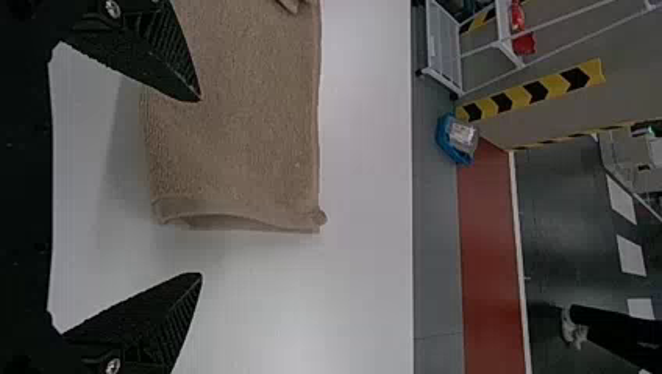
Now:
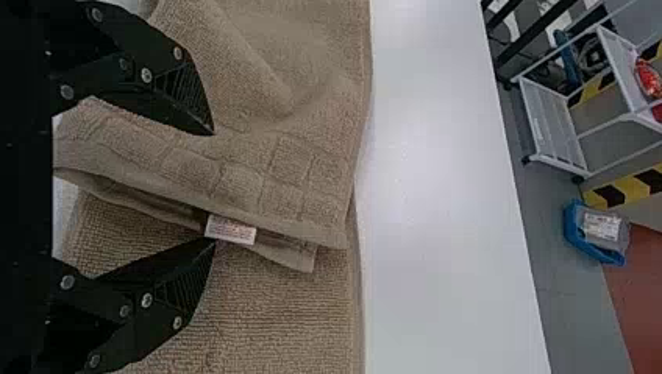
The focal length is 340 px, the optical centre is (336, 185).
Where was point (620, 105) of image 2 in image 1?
[494, 35]
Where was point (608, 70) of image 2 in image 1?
[492, 5]
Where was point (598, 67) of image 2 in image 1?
[487, 2]
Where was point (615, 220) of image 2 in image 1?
[471, 130]
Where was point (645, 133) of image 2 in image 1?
[505, 60]
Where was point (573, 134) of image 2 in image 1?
[458, 56]
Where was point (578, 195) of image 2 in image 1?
[452, 109]
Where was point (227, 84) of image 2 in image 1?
out of view
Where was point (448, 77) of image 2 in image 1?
out of view
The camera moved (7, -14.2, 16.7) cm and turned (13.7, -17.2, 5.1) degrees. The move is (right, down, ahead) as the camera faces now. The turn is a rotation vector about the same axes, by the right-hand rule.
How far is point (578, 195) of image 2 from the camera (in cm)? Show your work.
In image 1: (452, 109)
Lens distortion: small
Without the rotation = (452, 109) rotated by (-13.7, 17.2, -5.1) degrees = (572, 170)
Parallax in y = 170 - 195 = -25 px
Pixels from centre = 170 - 185 = -15 px
Depth = (focal length * move down - pixels from centre * move ahead) / parallax = (340 * (-14.2) - (-15) * 16.7) / (-25) = (-4828 - (-250.5)) / (-25) = -4577.5 / (-25) = 183.1 cm
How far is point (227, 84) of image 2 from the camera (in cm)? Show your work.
In image 1: out of view, so can't triangulate
Estimated depth ≈ 22.5 cm
